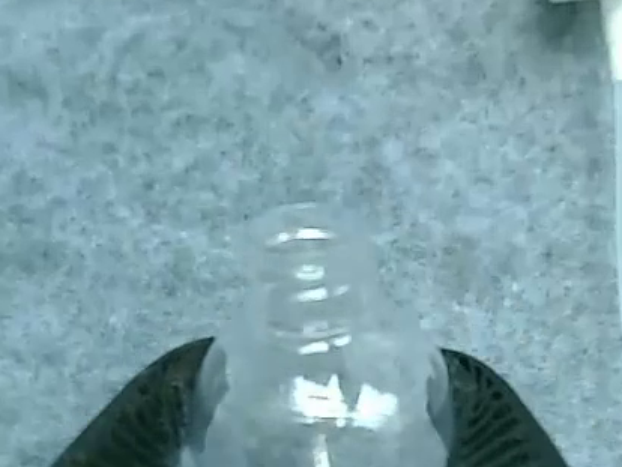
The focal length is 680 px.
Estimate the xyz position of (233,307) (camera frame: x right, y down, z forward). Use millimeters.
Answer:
(-16, 16, 145)

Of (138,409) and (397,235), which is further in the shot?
(397,235)

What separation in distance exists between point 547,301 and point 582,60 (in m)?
0.053

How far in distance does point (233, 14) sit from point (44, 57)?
0.122 feet

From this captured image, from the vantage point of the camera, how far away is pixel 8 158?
0.138 metres

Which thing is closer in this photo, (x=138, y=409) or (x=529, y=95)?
(x=138, y=409)

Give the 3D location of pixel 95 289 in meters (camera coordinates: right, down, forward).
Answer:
(-0.045, 0.012, 0.144)

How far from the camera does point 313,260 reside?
13.9 centimetres

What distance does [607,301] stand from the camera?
5.96 inches

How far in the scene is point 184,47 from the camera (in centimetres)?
13.5

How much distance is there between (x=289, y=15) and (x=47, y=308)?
7.8cm

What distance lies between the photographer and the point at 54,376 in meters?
0.148

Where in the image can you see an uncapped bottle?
[316,401]

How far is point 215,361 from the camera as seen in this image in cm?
12.3

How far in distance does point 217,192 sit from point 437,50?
0.177 feet

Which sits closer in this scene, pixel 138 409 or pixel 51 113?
pixel 138 409

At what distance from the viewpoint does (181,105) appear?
0.137 meters

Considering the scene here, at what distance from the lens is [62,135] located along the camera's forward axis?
0.137 m
